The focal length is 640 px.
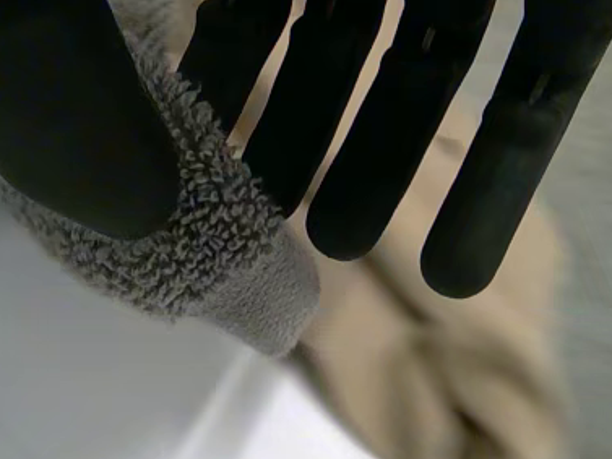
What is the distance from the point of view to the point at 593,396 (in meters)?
0.707

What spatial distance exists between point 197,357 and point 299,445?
49 millimetres

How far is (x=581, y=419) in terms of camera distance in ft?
2.372

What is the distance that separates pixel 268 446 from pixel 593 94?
50.1cm

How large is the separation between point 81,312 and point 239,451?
2.59 inches

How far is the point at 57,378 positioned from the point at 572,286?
1.978ft

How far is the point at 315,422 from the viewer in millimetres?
230

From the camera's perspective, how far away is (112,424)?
0.168 meters

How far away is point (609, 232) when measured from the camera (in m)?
0.632

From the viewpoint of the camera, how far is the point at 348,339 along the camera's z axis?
0.725ft

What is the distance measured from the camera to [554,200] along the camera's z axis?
636mm

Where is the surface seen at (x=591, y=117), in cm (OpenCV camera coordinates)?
(25.4, -9.9, 59.6)

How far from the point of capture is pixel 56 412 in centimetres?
15.7

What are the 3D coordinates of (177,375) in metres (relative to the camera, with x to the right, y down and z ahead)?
(-0.040, 0.045, 0.194)

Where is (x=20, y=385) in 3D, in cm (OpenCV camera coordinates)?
(-7.2, 3.9, 15.4)

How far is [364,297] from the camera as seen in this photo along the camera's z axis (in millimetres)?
219
